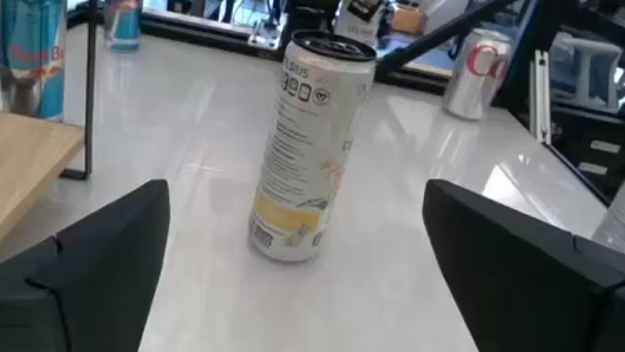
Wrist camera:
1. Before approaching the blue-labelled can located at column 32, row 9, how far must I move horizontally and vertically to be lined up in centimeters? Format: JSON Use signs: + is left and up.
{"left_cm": 19.0, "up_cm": 1.9}
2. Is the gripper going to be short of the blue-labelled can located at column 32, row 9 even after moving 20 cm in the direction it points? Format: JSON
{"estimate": true}
